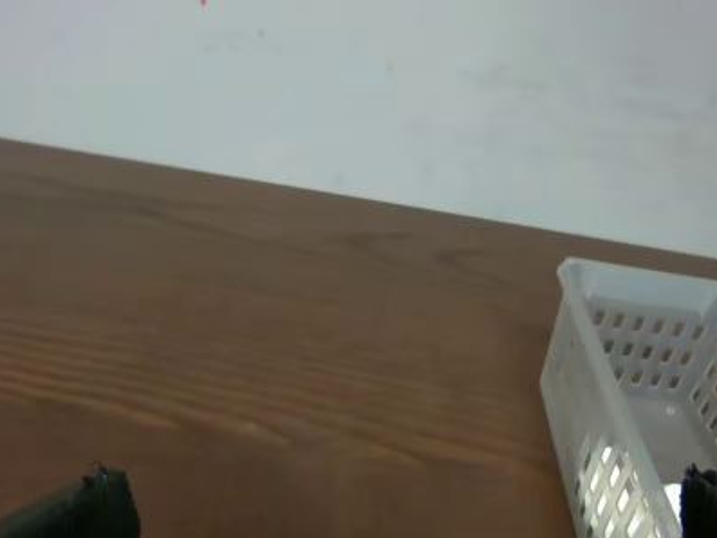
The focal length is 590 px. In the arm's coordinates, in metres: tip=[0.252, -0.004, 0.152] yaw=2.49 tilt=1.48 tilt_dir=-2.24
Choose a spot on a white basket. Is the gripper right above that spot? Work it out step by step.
White basket: pixel (613, 419)
Going straight down, the gripper lands: below the picture
Offset right in the picture ≈ 0.110 m
Offset up in the picture ≈ 0.126 m
Picture right, in the arm's axes = (cos(yaw), sin(yaw)) = (cos(2.49), sin(2.49)) = (-0.795, 0.606)
Picture up, in the arm's axes = (-sin(yaw), cos(yaw)) = (-0.606, -0.795)
Move = offset right × picture right + offset up × picture up = 0.110 × (-0.795, 0.606) + 0.126 × (-0.606, -0.795) = (-0.164, -0.034) m
Target = tip + move = (0.252, -0.004) + (-0.164, -0.034) = (0.088, -0.038) m
Distance to move = √((-0.164)² + (-0.034)²) = 0.167 m
Lined up (within 0.02 m)? 0.167 ≥ 0.02, so no
